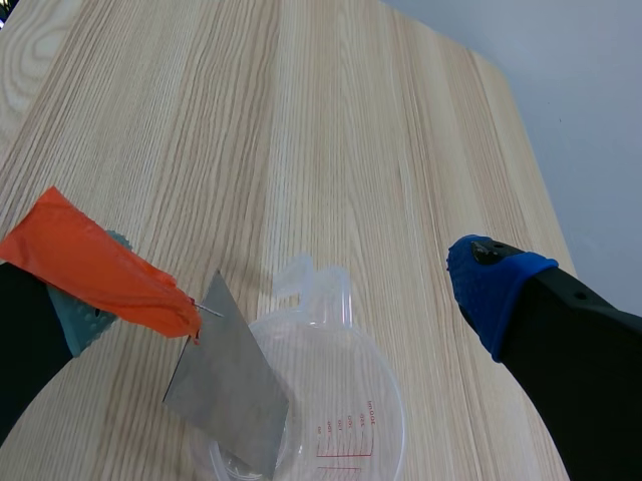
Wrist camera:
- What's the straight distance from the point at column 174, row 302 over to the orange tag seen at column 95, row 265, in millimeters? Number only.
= 19
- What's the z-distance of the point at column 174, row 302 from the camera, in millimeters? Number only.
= 91
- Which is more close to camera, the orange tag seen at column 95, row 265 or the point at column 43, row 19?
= orange tag seen at column 95, row 265
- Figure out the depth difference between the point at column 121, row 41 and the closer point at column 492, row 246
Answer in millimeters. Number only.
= 231
